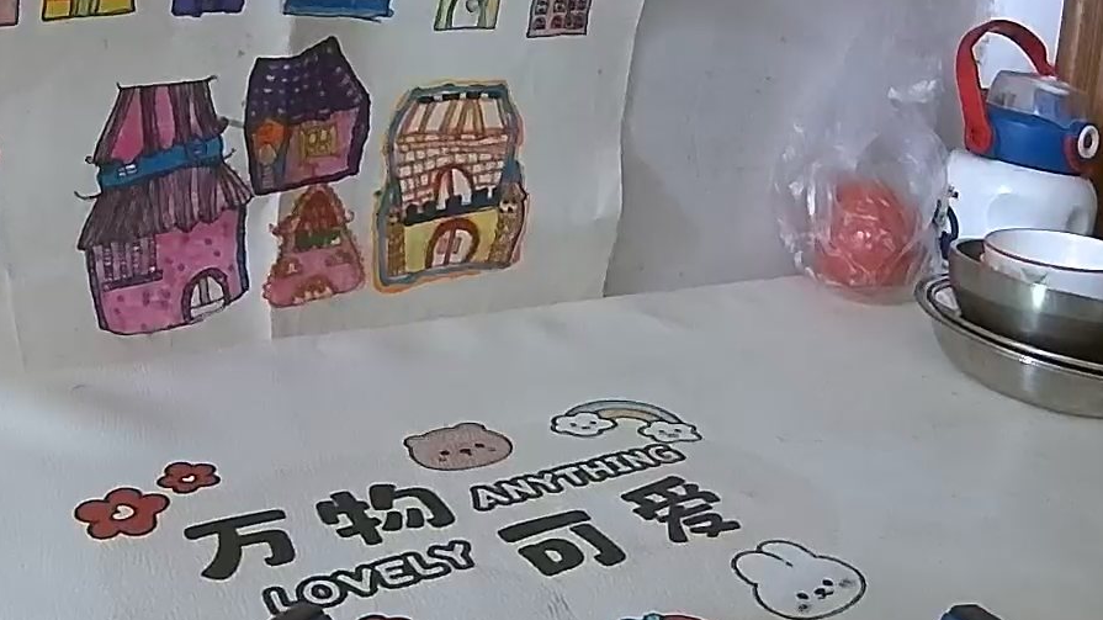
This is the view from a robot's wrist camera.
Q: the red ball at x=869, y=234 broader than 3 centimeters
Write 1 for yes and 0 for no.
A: 1
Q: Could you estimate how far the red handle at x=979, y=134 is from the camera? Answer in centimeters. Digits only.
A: 54.4
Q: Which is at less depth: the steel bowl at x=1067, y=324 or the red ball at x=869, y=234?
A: steel bowl
